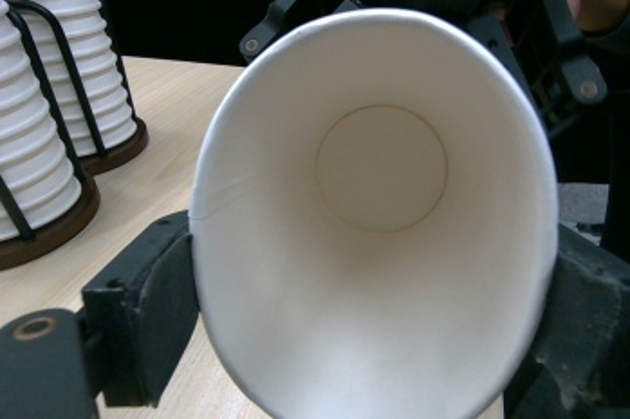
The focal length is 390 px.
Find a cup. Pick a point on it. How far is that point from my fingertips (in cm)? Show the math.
Where the fingertips would meet: at (351, 228), depth ~ 11.4 cm
Cup: at (378, 221), depth ~ 13.3 cm
Ahead = object depth - fingertip depth = 13.3 - 11.4 = 1.9 cm
Right of the fingertips ~ 1.1 cm
Down from the fingertips ~ -0.1 cm
Straight-line distance = sqrt(ahead**2 + right**2 + down**2) = sqrt(1.9**2 + 1.1**2 + (-0.1)**2) = 2.2 cm
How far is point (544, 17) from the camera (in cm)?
12.8
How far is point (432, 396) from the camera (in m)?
0.09
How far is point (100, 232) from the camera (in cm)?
26.4
